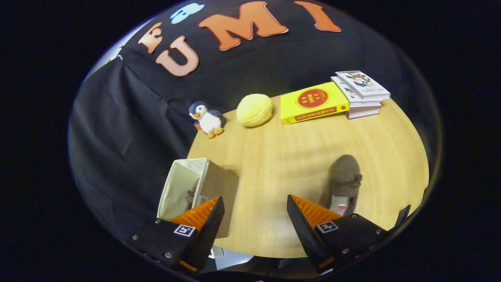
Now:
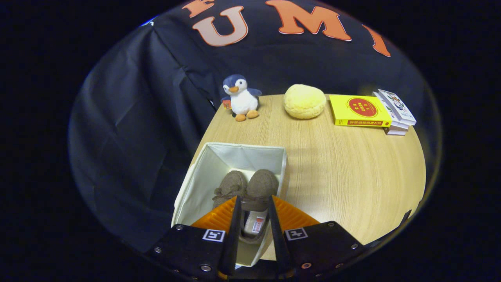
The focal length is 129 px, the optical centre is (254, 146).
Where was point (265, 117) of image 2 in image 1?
[228, 131]
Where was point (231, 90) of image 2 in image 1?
[195, 116]
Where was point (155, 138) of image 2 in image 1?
[156, 161]
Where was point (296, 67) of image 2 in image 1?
[248, 79]
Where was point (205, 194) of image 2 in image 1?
[180, 194]
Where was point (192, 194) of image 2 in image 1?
[169, 195]
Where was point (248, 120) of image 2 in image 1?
[216, 137]
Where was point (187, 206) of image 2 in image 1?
[166, 202]
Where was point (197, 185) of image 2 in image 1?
[172, 189]
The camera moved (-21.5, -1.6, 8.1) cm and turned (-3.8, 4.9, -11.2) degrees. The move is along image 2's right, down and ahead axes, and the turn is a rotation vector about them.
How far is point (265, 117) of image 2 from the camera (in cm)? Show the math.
Same point in image 1: (228, 131)
Lens distortion: small
Corrected for the turn = (228, 131) rotated by (3.8, -4.9, 11.2) degrees = (220, 116)
Shift in x = 220 − 265 = -45 px
Pixels from centre = 220 − 254 = -34 px
Depth = (focal length × move right − pixels from centre × move ahead) ÷ shift = (129 × (-21.5) − (-34) × 8.1) ÷ (-45) = (-2773.5 − (-275.4)) ÷ (-45) = -2498.1 ÷ (-45) = 55.5 cm
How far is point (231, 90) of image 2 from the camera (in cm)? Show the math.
Same point in image 1: (195, 116)
Lens distortion: too large to triangulate
Estimated depth ≈ 46.9 cm
